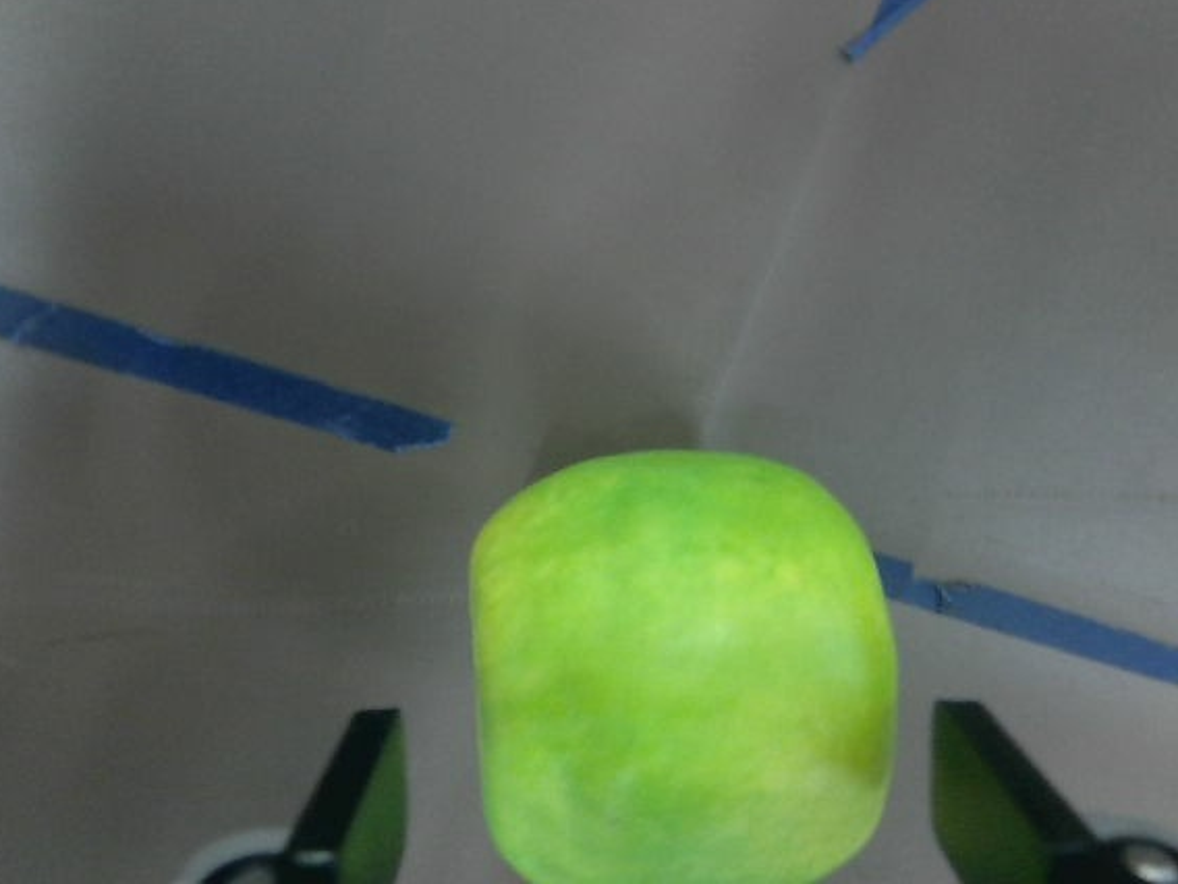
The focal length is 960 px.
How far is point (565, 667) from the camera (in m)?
0.149
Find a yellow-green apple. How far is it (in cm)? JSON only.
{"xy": [683, 698], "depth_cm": 14.6}
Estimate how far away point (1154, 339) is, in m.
0.211
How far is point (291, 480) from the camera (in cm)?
19.8
